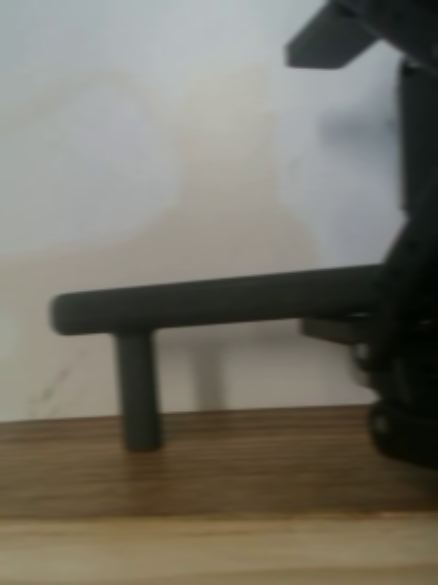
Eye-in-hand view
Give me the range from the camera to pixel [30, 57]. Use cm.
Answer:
26.2 cm
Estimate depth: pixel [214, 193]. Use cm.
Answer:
24.8 cm
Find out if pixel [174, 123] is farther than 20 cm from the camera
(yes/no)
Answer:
yes
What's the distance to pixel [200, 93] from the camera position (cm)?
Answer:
24.7 cm
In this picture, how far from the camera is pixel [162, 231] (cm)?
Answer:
25.3 cm
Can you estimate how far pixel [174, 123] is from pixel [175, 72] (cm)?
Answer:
2.2 cm
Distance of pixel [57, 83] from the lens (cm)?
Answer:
26.0 cm
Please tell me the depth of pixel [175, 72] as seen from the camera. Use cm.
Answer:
24.9 cm
